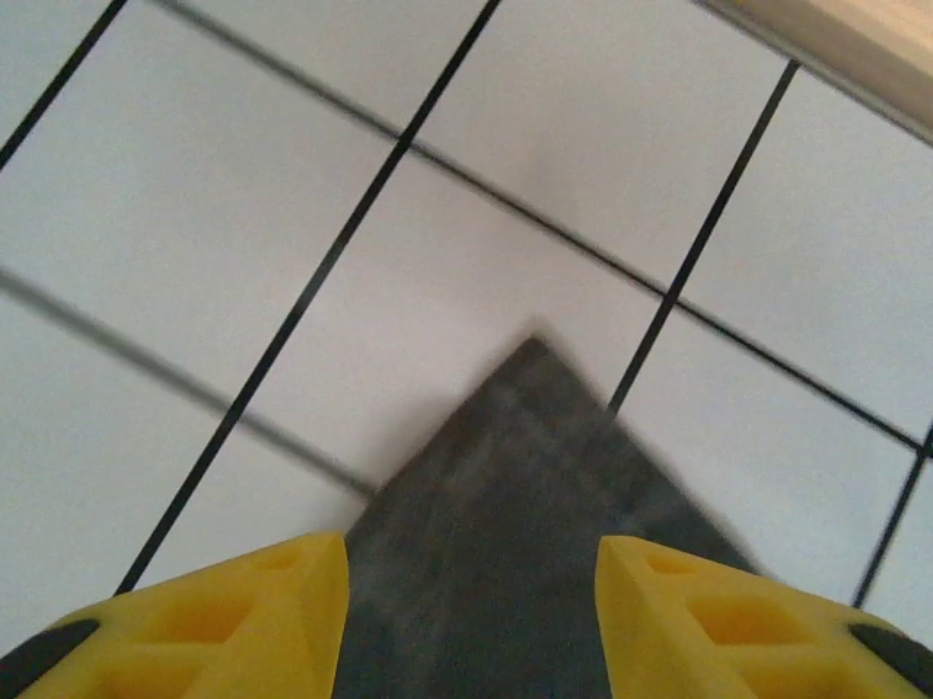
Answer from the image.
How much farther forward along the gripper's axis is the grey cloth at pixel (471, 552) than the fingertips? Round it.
6cm
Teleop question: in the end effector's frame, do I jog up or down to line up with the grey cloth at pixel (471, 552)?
down
